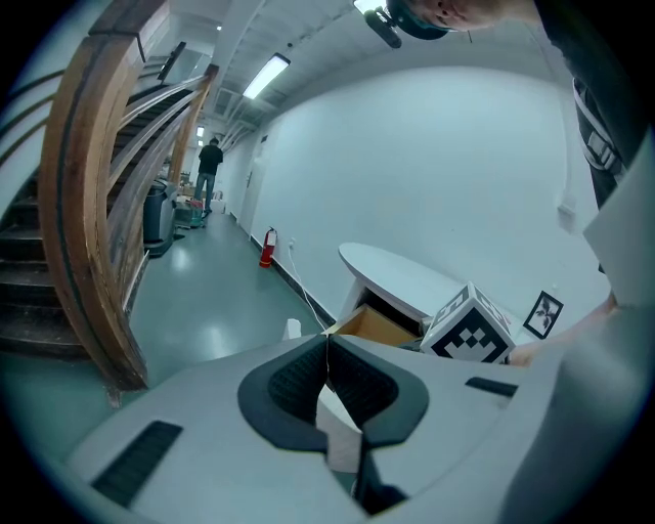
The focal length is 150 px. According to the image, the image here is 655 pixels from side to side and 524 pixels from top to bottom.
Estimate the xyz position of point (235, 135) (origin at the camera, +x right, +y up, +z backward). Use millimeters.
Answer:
(-2622, 3552, -3440)

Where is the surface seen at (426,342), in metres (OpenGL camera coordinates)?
(0.088, -0.075, -0.113)

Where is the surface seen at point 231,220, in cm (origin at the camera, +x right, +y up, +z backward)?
(-234.2, 92.1, -346.5)

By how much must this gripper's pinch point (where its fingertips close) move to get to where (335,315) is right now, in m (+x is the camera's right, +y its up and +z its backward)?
(0.062, -0.406, -1.069)

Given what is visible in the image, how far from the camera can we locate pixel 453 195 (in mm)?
636

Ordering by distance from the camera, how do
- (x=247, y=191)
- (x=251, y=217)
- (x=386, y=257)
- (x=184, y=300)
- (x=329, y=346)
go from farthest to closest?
1. (x=247, y=191)
2. (x=251, y=217)
3. (x=184, y=300)
4. (x=386, y=257)
5. (x=329, y=346)

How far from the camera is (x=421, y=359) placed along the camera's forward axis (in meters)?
0.063

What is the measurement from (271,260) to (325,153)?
1331 millimetres

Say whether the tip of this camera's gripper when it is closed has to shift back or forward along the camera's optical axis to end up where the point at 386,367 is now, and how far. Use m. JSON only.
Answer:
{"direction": "back", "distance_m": 0.048}

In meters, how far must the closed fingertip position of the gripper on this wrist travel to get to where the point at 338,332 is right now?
0.229

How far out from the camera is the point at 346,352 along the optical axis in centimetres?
8.5

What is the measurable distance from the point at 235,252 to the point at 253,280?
743 mm

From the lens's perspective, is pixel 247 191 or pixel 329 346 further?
pixel 247 191

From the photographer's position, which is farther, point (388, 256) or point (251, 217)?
point (251, 217)

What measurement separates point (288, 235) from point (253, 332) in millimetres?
1047

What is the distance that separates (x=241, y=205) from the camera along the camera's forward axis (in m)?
3.128

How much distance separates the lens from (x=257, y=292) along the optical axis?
1.363m

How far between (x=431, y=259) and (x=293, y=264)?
1.246 meters

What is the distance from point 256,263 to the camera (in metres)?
1.868

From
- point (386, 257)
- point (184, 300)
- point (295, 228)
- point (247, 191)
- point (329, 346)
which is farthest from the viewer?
point (247, 191)

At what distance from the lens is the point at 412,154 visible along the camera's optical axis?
0.771 meters

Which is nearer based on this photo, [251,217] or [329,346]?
[329,346]

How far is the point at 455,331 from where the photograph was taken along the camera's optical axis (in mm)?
103

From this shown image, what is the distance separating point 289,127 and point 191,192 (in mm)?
3324

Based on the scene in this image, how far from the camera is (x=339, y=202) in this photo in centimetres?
117.6

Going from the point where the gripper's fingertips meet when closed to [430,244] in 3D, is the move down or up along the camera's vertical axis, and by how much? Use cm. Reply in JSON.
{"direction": "up", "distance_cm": 12.5}

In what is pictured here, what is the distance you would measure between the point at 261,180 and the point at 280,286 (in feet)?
6.126
